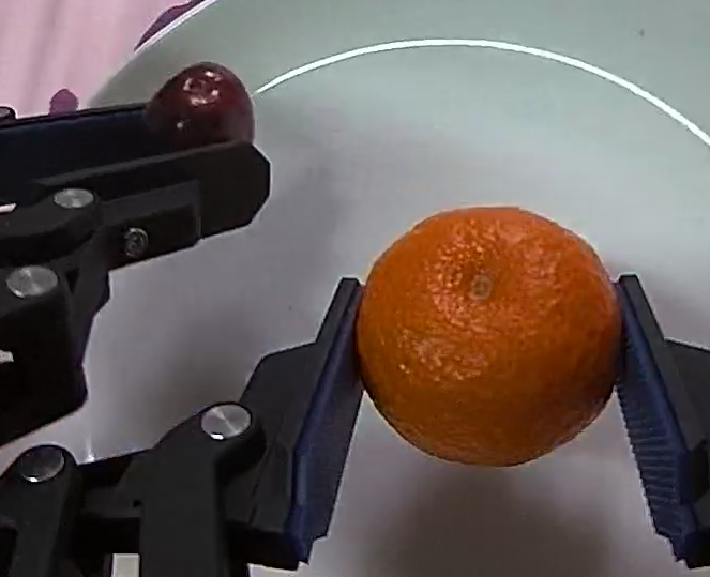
- how far between the round orange tangerine at x=491, y=335 and the spot at x=424, y=393
- 1.4 cm or so.
- how far between the spot at x=12, y=49 and the spot at x=516, y=135
- 26.3 cm or so.
- how far between the spot at x=348, y=50 and the spot at x=2, y=117
- 10.1 cm or so.
- how far between the spot at x=290, y=46 and the spot at x=614, y=317
- 13.1 cm or so.
